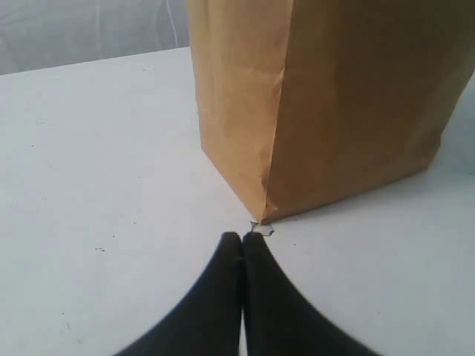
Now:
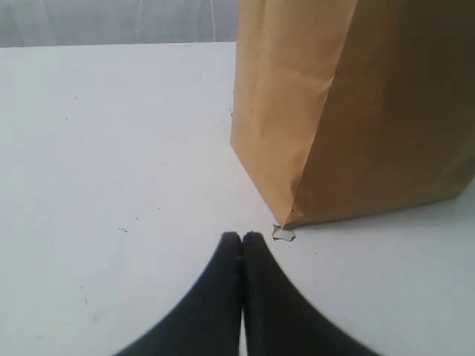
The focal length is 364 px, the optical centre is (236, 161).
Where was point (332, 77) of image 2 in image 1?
[282, 69]
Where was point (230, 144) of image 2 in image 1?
[201, 147]
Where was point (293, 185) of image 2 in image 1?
[264, 180]
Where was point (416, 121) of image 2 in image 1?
[372, 101]
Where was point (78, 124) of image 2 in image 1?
[45, 148]
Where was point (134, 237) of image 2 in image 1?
[112, 255]
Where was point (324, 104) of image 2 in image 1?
[279, 97]
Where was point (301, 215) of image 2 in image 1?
[276, 209]
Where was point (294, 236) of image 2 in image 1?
[272, 230]
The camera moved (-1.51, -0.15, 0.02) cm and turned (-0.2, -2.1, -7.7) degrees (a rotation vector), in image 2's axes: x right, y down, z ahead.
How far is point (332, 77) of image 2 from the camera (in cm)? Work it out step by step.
In image 1: (282, 69)
Lens distortion: small
With the camera's turn undone = (282, 69) rotated by (0.2, 2.1, 7.7) degrees = (308, 75)
Parallax in x = 308 - 332 = -24 px
Pixels from centre = 308 - 236 = 72 px
Depth = (focal length * move right - pixels from centre * move ahead) / parallax = (364 * (-1.51) - 72 * 0.02) / (-24) = (-549.64 - 1.44) / (-24) = -551.08 / (-24) = 23.0 cm
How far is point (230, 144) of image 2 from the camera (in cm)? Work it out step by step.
In image 1: (201, 147)
Lens distortion: small
With the camera's turn undone = (201, 147) rotated by (0.2, 2.1, 7.7) degrees = (217, 142)
Parallax in x = 217 - 230 = -13 px
Pixels from centre = 217 - 236 = -19 px
Depth = (focal length * move right - pixels from centre * move ahead) / parallax = (364 * (-1.51) - (-19) * 0.02) / (-13) = (-549.64 - (-0.38)) / (-13) = -549.26 / (-13) = 42.3 cm
